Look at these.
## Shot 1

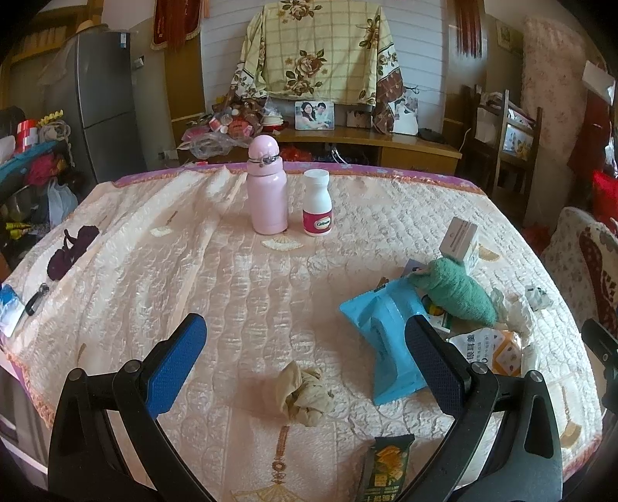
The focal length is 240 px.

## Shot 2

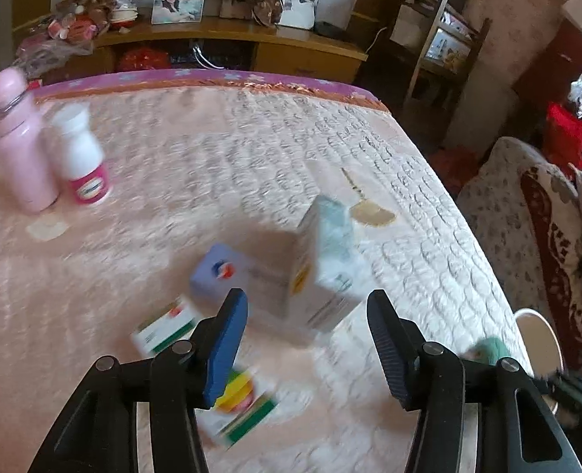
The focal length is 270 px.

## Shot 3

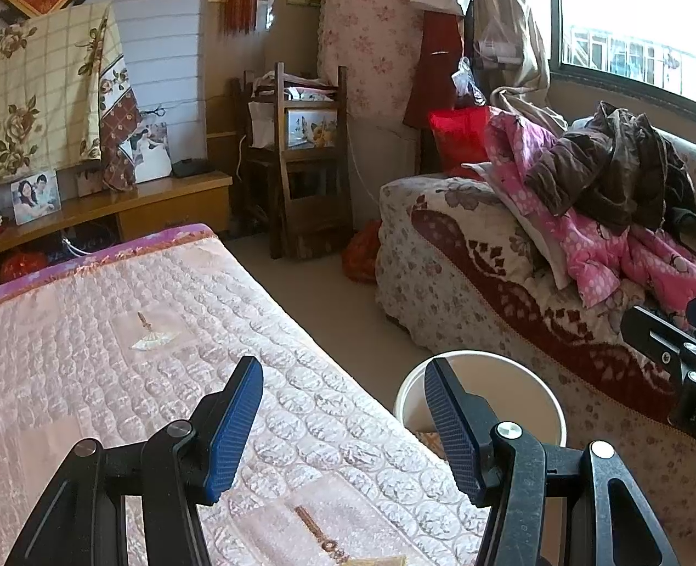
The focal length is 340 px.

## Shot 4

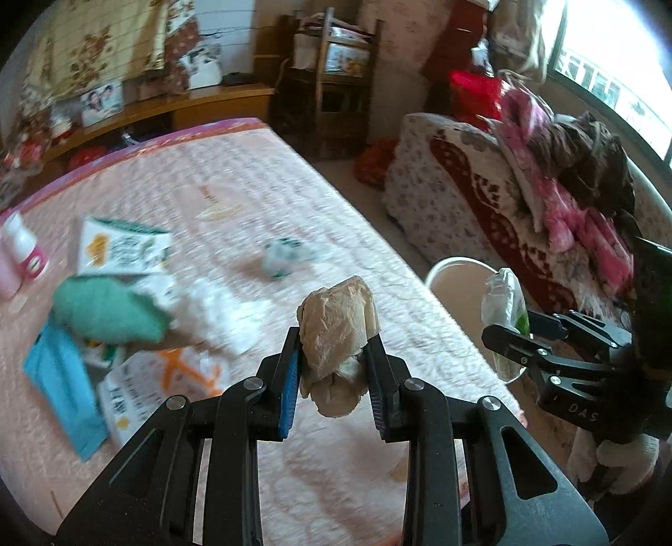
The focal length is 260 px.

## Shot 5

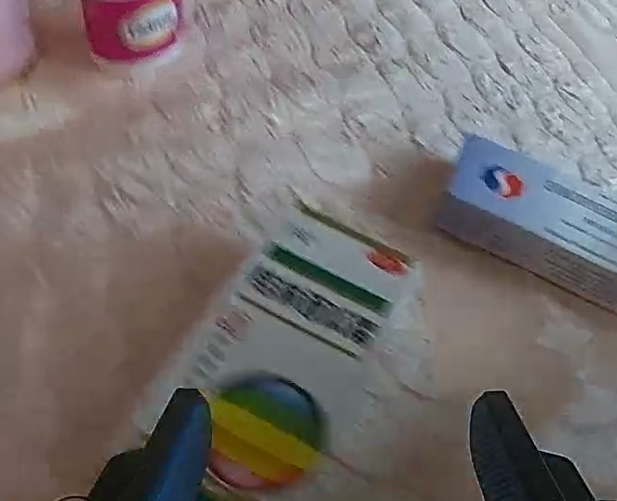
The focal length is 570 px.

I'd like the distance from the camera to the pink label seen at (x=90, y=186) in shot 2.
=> 21.8 centimeters
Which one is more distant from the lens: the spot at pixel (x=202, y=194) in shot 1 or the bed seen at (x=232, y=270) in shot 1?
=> the spot at pixel (x=202, y=194) in shot 1
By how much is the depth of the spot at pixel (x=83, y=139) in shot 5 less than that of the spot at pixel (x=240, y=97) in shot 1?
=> 95.7 centimeters
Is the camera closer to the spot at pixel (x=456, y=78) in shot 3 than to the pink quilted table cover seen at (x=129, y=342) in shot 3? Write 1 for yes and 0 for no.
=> 0
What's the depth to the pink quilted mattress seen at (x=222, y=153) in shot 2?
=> 32.9 centimeters
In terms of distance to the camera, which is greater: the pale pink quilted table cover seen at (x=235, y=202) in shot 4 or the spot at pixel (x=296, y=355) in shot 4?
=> the pale pink quilted table cover seen at (x=235, y=202) in shot 4
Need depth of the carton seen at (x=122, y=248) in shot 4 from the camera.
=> 17.3 centimeters
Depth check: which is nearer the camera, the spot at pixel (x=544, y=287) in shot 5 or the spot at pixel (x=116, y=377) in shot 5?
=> the spot at pixel (x=116, y=377) in shot 5
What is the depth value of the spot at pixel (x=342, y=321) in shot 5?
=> 19.5 centimeters
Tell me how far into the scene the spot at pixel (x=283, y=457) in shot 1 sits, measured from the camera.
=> 15.1 centimeters
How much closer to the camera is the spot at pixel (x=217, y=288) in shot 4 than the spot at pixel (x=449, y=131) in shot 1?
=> 113.0 centimeters
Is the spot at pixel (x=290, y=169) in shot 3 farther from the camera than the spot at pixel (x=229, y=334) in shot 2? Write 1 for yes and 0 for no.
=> 1
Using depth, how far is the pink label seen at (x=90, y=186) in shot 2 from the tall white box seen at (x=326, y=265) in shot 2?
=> 23.8 centimeters
